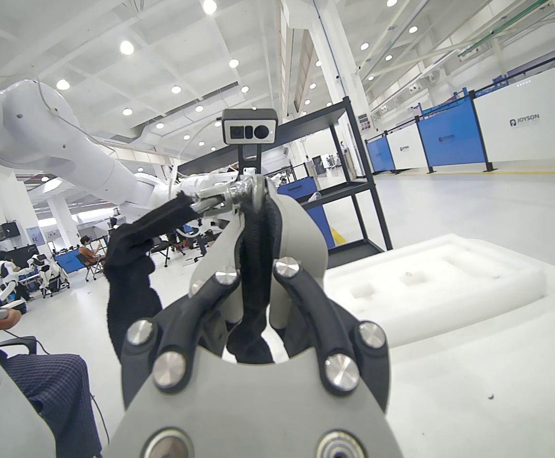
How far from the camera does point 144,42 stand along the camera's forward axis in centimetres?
318.6

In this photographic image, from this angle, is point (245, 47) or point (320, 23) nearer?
point (320, 23)

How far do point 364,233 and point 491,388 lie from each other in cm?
132.2

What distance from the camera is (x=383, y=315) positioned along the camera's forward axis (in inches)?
13.78

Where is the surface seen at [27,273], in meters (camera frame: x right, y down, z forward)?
(-4.440, 0.816, 3.629)

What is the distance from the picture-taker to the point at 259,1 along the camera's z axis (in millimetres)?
3245

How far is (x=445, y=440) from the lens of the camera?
0.21 metres

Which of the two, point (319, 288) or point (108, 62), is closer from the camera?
point (319, 288)

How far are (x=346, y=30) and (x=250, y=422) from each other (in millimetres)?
6069

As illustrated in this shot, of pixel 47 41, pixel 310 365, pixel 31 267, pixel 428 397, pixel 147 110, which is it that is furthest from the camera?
pixel 147 110

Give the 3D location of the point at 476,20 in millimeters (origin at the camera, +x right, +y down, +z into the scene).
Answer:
(4053, -4162, 4116)

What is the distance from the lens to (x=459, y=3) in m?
4.03

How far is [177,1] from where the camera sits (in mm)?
2636

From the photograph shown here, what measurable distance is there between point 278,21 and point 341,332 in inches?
205.32

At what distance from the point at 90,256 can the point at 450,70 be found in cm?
870.6

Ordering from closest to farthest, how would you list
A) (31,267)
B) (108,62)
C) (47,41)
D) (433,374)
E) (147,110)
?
(433,374) < (47,41) < (108,62) < (31,267) < (147,110)

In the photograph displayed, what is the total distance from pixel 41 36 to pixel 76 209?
4.04 meters

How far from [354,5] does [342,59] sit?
1.38 m

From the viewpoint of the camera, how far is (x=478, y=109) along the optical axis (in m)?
3.04

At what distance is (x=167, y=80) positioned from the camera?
429.2 centimetres

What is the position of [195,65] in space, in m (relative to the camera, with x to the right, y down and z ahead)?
(-1.654, -3.241, 4.193)

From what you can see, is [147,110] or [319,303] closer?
[319,303]

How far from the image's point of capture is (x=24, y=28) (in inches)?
80.72
